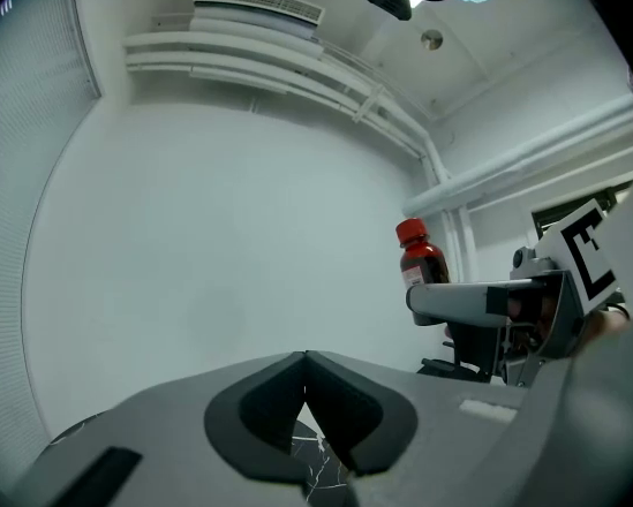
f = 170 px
[request] Quick check: how far is the bottle seen at (x=423, y=257) from the spot at (x=204, y=182) in metres? Tell me briefly.
[reply] Roughly 1.27 meters.
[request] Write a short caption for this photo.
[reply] A gripper's wide-angle view of a white-walled room, with a dark red-capped bottle beside other mechanical equipment on the right.
[request] What is the Euclidean distance between the spot at (x=311, y=423) and the spot at (x=202, y=334) in metres? Tell me briefly.
[reply] Straight line: 0.84 meters.
[request] What's the distance between the spot at (x=315, y=158) and the spot at (x=194, y=141) in metres? Tell me briefly.
[reply] Estimated: 1.01 meters.
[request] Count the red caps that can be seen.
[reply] One
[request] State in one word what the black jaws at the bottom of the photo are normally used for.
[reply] Gripping
[request] Which is farther from the spot the photo was taken from, the bottle seen at (x=423, y=257) or the spot at (x=383, y=242)? Tell me briefly.
[reply] The spot at (x=383, y=242) is deeper.
